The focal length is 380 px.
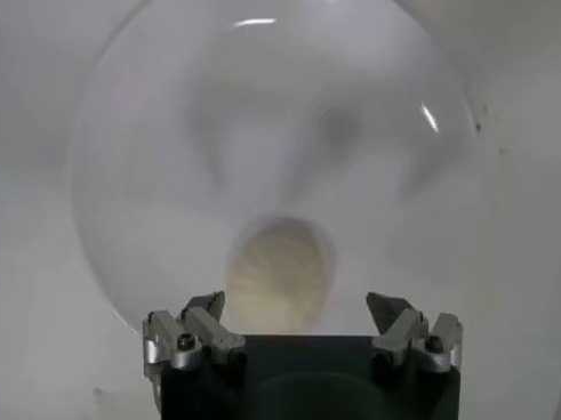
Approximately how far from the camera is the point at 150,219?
0.998 feet

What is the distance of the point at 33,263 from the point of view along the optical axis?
30.3 centimetres

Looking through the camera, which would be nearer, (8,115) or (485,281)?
(8,115)

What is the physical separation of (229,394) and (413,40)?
11.53 inches

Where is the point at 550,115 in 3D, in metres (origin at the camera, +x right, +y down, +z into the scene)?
(0.236, -0.083, 0.331)

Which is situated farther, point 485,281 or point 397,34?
point 485,281

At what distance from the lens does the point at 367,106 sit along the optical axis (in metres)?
0.312

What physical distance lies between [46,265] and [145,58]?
18.2cm

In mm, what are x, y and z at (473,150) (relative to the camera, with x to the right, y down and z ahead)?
(165, -51, 324)

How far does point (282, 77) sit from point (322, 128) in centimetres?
5.2

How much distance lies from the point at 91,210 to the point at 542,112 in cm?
38.5

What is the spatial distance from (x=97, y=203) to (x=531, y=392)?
1.379 feet

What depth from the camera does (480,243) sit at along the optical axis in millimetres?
333

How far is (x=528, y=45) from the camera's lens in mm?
323

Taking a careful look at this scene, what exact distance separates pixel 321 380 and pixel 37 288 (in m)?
0.269

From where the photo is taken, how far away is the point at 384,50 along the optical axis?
0.303 metres

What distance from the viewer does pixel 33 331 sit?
307mm

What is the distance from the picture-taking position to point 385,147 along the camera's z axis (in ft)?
1.041

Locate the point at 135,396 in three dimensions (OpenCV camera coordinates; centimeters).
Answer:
(-12.4, 15.9, 31.9)

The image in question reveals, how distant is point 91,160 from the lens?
28.5 centimetres
